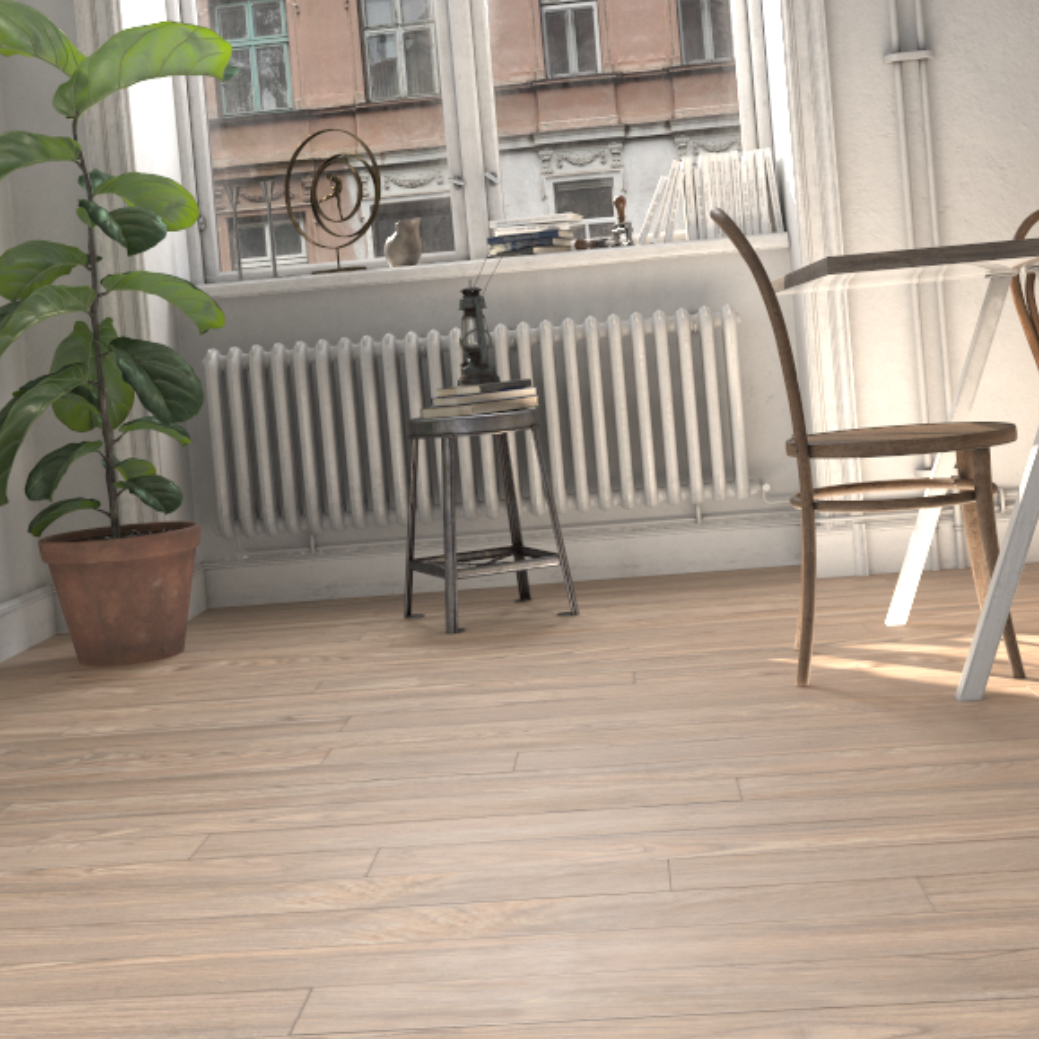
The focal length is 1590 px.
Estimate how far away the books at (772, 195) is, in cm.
459.6
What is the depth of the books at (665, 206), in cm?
462.1
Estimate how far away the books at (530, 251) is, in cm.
464.6
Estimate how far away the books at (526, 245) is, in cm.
464.2
